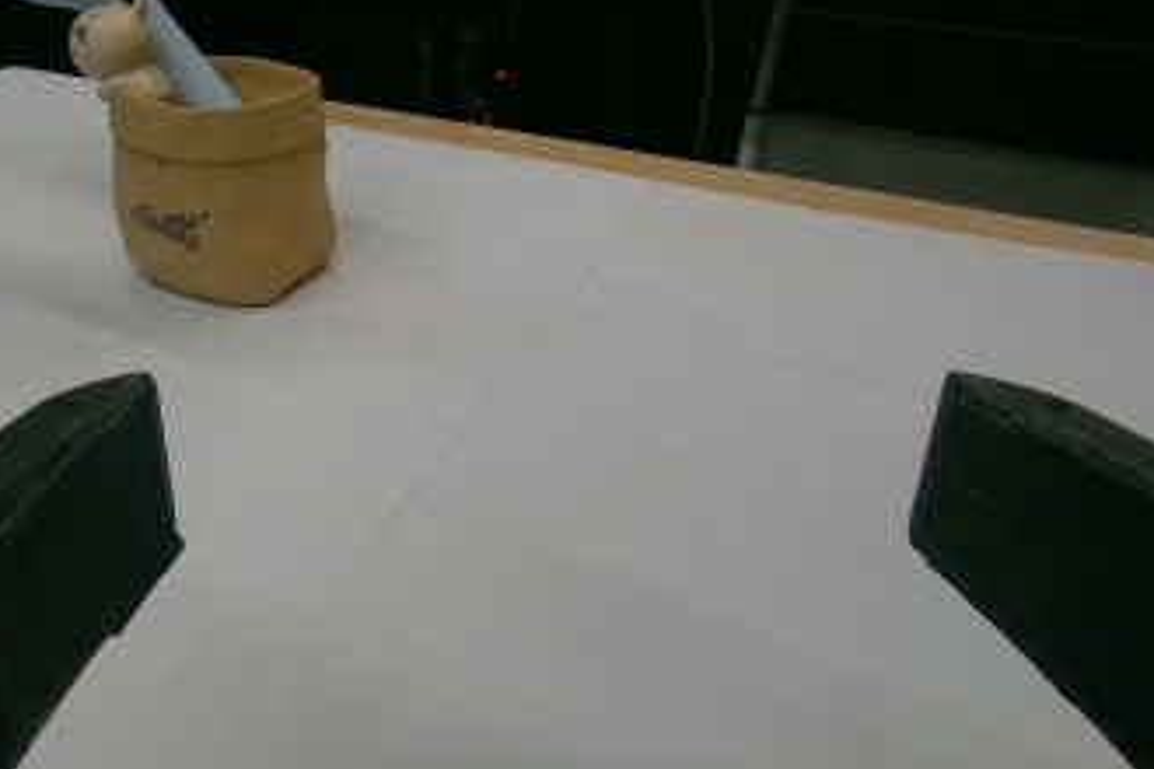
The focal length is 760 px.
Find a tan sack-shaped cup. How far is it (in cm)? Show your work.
Location: (225, 211)
Edge pixels: (113, 193), (322, 172)
Apparent size = √((322 - 113)² + (193 - 172)²) = 210 px
True size ≈ 7.9 cm
Distance from the camera = focal length · true size / apparent size = 760 · 7.9 / 210 = 28.6 cm
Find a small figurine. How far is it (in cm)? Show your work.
Location: (110, 47)
Edge pixels: (78, 66), (148, 45)
Apparent size = √((148 - 78)² + (66 - 45)²) = 73 px
True size ≈ 2.5 cm
Distance from the camera = focal length · true size / apparent size = 760 · 2.5 / 73 = 26.0 cm
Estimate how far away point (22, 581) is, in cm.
6.0
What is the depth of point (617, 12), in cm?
167.5
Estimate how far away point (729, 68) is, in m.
1.549
